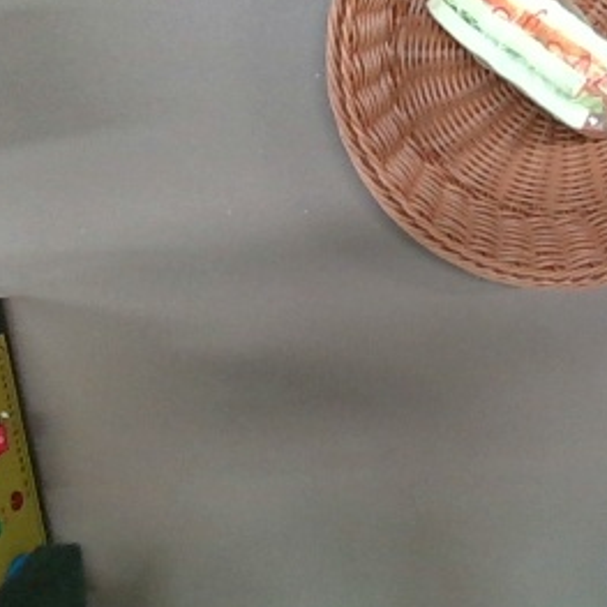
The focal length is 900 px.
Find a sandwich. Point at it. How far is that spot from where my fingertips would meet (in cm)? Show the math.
Where the fingertips would meet: at (355, 562), depth ≈ 16.3 cm
Sandwich: at (531, 38), depth ≈ 49.7 cm
Forward = object depth - fingertip depth = 49.7 - 16.3 = 33.4 cm
Right of the fingertips ≈ 7.3 cm
Down from the fingertips ≈ -18.4 cm
Straight-line distance = sqrt(forward^2 + right^2 + down^2) = sqrt(33.4^2 + 7.3^2 + (-18.4)^2) = 38.8 cm
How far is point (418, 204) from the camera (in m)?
0.585
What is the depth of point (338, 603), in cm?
71.6
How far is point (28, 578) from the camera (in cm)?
13.2
